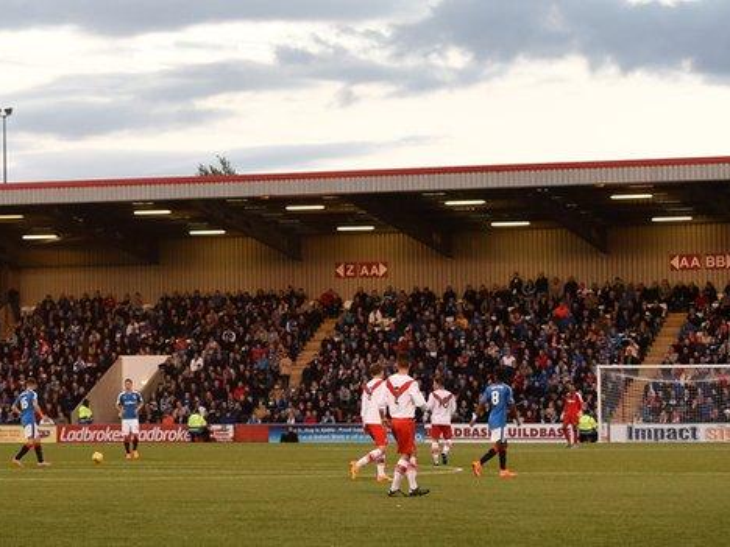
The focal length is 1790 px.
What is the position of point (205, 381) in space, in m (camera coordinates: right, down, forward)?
(-5.43, 3.66, 60.66)

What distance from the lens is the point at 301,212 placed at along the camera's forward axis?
6296cm

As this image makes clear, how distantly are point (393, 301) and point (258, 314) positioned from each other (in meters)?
5.45

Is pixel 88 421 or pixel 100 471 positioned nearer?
pixel 100 471

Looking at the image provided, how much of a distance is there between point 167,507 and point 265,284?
4540cm

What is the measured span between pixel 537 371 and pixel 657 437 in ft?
19.5

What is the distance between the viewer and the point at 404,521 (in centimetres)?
2039

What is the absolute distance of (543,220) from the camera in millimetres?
63659

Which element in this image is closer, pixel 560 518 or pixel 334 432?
pixel 560 518

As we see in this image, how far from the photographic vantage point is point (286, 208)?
6161 centimetres

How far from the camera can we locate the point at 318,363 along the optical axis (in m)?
60.4

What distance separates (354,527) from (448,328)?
135ft

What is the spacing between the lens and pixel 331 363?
6015 cm

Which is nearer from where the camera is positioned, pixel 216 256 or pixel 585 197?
pixel 585 197

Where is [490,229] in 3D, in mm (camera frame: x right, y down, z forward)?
(4607, -1602, 65588)

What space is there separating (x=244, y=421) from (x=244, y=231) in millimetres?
7966

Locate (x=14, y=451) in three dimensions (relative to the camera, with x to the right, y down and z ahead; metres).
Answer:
(-9.67, 4.91, 49.29)

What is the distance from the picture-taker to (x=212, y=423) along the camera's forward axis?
2327 inches

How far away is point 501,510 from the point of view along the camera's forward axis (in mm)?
21947

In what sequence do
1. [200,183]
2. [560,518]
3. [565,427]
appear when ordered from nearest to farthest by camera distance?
[560,518], [565,427], [200,183]

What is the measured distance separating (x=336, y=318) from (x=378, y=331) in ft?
14.8

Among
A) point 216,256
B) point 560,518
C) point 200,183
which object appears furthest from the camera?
point 216,256

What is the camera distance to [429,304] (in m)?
62.8
